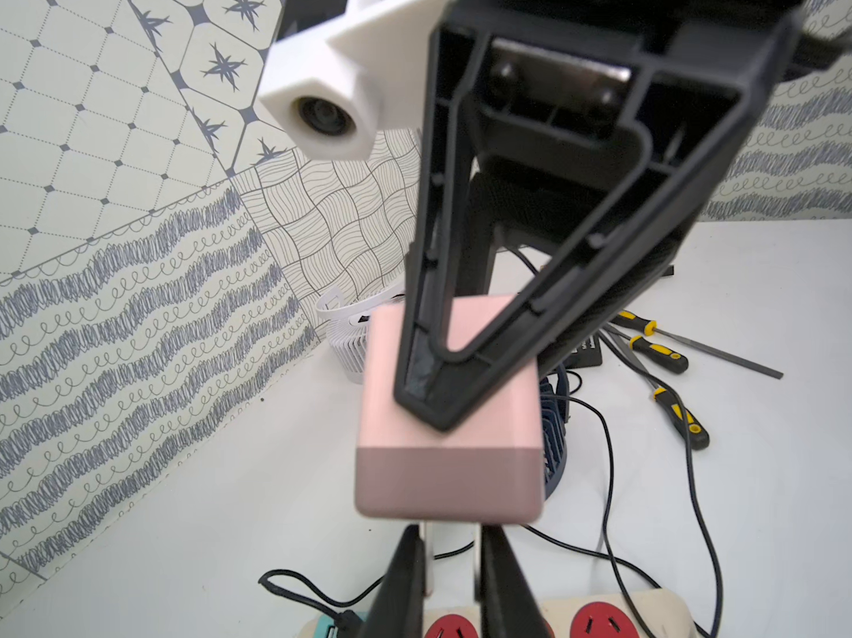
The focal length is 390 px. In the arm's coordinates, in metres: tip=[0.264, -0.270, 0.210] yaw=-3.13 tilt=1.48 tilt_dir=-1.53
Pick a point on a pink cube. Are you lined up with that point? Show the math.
Pink cube: at (446, 479)
Where the gripper would land if lowered straight down: (453, 545)
Gap right in the image ≈ 0.008 m
Gap up in the image ≈ -0.004 m
Image right, in the arm's axes = (cos(yaw), sin(yaw)) = (cos(-3.13), sin(-3.13)) = (-1.000, -0.012)
Image up, in the arm's axes = (-sin(yaw), cos(yaw)) = (0.012, -1.000)
Move = gap right × image right + gap up × image up = 0.008 × (-1.000, -0.012) + (-0.004) × (0.012, -1.000) = (-0.008, 0.004) m
Target = tip + move = (0.264, -0.270) + (-0.008, 0.004) = (0.256, -0.266) m
Distance to move = √((-0.008)² + 0.004²) = 0.009 m
Lined up (within 0.02 m)? 0.009 < 0.02, so yes
